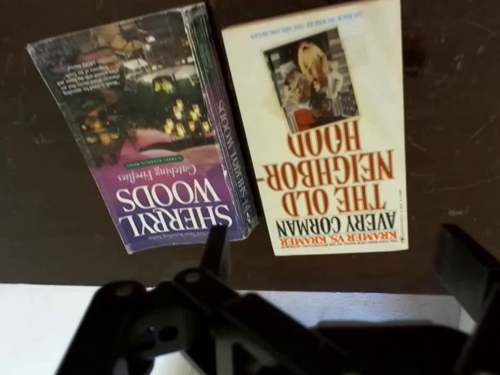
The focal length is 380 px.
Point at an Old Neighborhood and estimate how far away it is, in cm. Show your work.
Location: (319, 130)
Edge pixels: (244, 131), (403, 125)
Apparent size = sqrt((403 - 244)^2 + (131 - 125)^2) = 159 px
Actual size: about 10.8 cm
Distance from the camera = focal length * actual size / apparent size = 380 * 10.8 / 159 = 25.8 cm
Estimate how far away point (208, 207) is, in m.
0.299
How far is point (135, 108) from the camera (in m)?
0.264
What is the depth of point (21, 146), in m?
0.342
